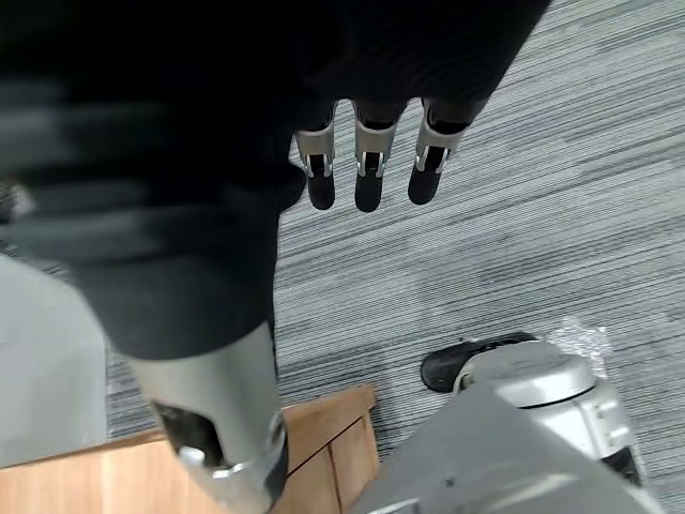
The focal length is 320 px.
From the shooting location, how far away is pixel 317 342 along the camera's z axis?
0.688 metres

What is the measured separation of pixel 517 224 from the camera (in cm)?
62.9

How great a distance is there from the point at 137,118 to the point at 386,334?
640 mm

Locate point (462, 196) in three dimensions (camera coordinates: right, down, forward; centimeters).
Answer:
(26.6, -15.1, 66.7)

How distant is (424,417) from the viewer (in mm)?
608

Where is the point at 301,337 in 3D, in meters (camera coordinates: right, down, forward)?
(-0.071, 0.148, 0.699)

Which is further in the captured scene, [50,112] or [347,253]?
[347,253]

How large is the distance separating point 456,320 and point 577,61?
1.950 ft

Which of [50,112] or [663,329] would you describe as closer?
[50,112]

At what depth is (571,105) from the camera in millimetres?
648

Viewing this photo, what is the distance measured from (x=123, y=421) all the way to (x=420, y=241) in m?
0.805

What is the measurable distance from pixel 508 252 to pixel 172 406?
67.3 cm

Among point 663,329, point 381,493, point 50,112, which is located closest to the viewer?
point 50,112

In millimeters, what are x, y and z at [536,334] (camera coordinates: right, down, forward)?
(367, 118, 585)

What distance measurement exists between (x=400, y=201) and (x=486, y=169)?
0.598ft

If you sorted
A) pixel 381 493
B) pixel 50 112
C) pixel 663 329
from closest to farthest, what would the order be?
pixel 50 112, pixel 381 493, pixel 663 329

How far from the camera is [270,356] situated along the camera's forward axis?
7.2cm

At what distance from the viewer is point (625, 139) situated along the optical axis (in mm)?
610

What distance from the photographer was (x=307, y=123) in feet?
0.199

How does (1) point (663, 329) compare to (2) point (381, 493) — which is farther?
(1) point (663, 329)

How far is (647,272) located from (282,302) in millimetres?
691

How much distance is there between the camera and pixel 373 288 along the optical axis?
2.218ft

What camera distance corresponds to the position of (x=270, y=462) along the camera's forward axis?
8.1 centimetres
